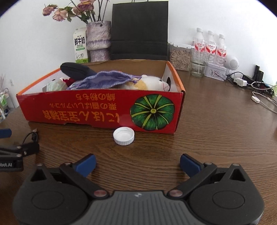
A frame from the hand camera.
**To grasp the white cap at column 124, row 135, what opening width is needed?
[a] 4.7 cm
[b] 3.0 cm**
[b] 3.0 cm

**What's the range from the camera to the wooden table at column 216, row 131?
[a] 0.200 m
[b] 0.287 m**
[a] 0.200 m

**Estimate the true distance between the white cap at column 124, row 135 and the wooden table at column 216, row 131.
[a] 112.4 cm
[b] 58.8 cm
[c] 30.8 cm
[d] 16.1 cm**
[d] 16.1 cm

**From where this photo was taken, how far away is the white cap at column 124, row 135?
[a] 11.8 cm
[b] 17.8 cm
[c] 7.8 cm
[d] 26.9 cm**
[b] 17.8 cm

